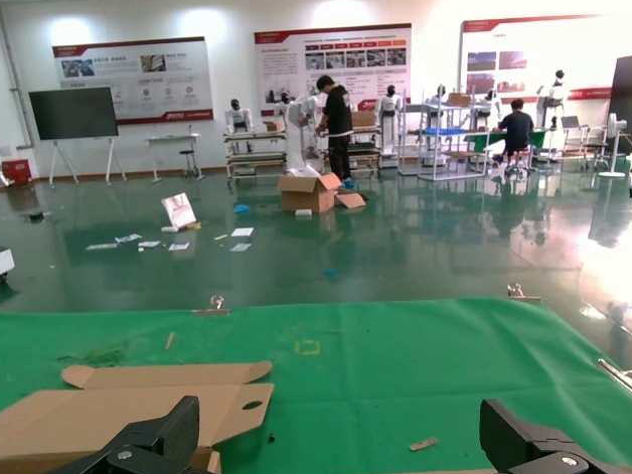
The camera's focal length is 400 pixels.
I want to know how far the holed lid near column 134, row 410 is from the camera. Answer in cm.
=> I'd estimate 47.3 centimetres.
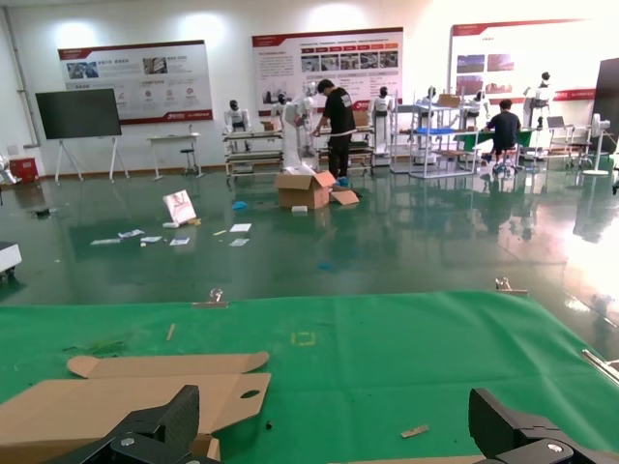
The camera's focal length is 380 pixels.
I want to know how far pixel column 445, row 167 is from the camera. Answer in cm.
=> I'd estimate 687.3 centimetres.
